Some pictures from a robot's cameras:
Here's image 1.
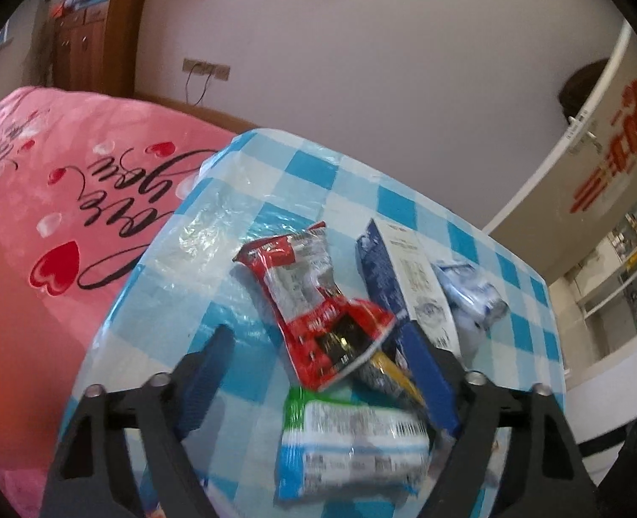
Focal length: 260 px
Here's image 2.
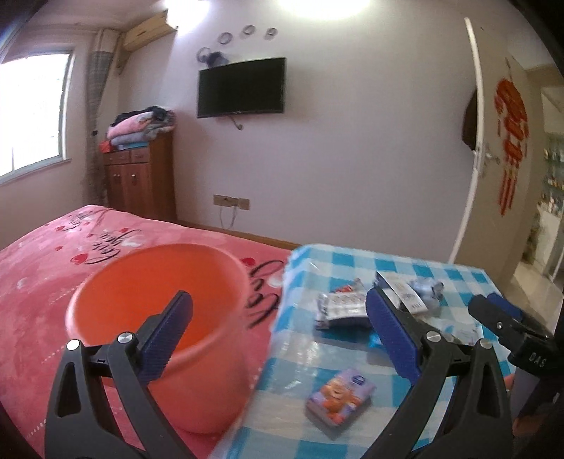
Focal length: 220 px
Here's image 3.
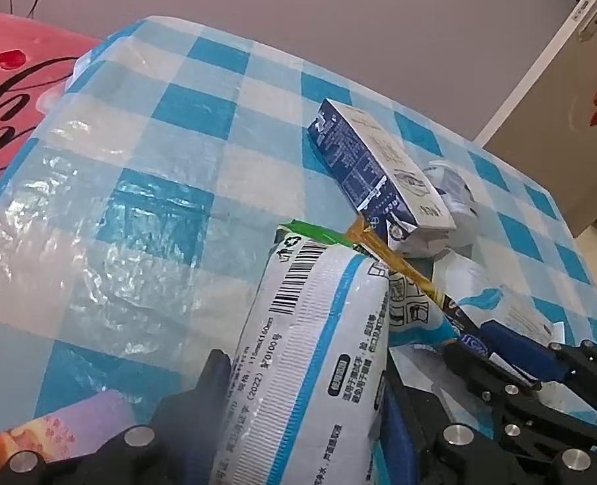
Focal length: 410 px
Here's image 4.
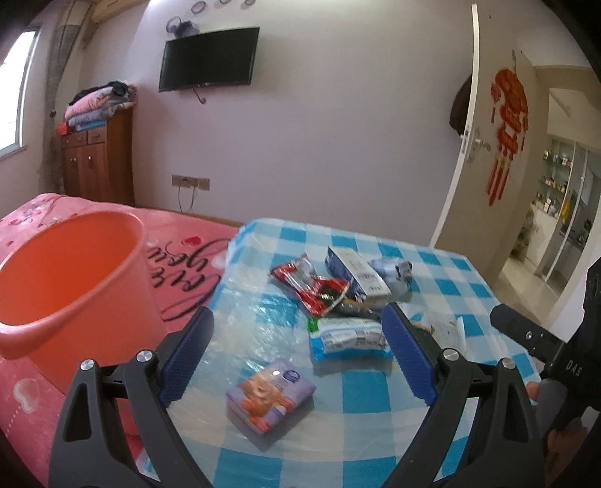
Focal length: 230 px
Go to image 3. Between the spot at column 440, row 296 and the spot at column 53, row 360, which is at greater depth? spot at column 440, row 296
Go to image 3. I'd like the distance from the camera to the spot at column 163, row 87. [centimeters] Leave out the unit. 28.4
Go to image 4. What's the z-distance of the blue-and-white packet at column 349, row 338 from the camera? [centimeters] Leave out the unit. 24.4
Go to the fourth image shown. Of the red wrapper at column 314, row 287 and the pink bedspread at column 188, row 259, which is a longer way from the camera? pink bedspread
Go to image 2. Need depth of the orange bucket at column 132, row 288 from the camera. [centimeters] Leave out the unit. 25.1
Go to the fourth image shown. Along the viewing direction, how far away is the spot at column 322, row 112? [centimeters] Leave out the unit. 124.0
